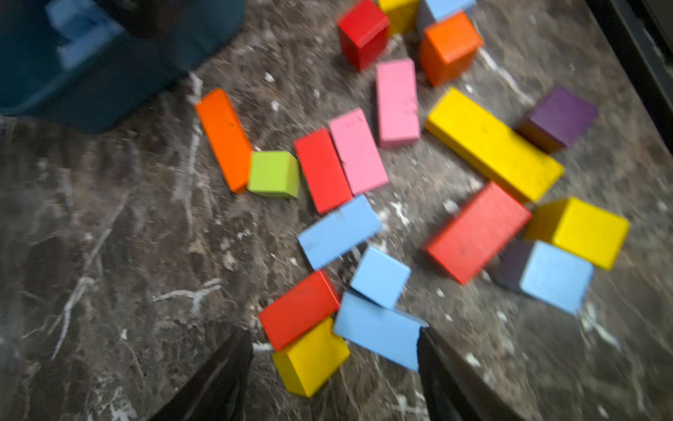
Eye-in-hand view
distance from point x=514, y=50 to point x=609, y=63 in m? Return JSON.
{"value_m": 0.063}
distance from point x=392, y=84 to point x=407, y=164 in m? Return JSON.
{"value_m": 0.059}
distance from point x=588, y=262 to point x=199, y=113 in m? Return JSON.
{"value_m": 0.301}
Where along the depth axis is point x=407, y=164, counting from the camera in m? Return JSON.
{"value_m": 0.190}
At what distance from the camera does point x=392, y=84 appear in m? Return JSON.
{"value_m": 0.185}
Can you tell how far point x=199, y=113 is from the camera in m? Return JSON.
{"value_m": 0.217}
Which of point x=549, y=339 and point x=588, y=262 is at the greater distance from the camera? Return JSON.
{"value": "point x=549, y=339"}
